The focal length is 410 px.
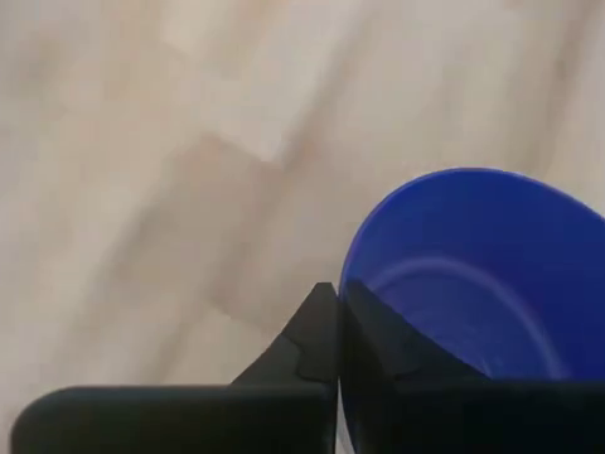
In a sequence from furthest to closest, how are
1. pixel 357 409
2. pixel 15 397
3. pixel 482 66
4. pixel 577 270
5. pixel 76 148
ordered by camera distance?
pixel 482 66, pixel 76 148, pixel 15 397, pixel 577 270, pixel 357 409

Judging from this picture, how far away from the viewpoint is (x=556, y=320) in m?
0.149

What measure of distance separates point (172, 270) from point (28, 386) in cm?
7.7

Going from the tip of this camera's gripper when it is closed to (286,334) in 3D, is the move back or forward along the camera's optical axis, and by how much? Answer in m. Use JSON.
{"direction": "back", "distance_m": 0.035}

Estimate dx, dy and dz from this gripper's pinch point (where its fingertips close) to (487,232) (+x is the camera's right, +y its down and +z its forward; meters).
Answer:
(0.057, -0.017, 0.038)

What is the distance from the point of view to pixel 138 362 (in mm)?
184

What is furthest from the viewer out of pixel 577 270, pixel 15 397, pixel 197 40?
pixel 197 40

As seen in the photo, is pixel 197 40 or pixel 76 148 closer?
pixel 76 148

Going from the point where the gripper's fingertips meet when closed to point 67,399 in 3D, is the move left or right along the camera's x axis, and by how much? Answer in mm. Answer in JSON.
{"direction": "left", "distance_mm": 29}

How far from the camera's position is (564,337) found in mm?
147

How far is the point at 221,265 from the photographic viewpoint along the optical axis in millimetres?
199

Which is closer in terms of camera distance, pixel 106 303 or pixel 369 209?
pixel 106 303

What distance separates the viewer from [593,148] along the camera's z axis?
251 millimetres

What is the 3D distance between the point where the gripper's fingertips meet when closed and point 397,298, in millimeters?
45

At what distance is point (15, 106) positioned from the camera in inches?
7.84

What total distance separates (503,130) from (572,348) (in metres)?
0.141

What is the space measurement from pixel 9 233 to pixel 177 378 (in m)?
0.102

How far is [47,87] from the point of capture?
0.669 feet

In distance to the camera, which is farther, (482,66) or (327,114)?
(482,66)

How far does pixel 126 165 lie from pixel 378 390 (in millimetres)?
177

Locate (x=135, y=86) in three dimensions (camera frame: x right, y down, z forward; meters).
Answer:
(-0.087, -0.073, 0.212)

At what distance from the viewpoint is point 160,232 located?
198 mm

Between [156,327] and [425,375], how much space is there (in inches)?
6.11

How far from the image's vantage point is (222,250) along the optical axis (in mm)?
201

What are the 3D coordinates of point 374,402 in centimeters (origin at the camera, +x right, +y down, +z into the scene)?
(1.2, 3.0, 7.0)

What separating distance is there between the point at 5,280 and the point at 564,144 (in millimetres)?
308

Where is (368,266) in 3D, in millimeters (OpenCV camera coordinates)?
(22, 13, 138)
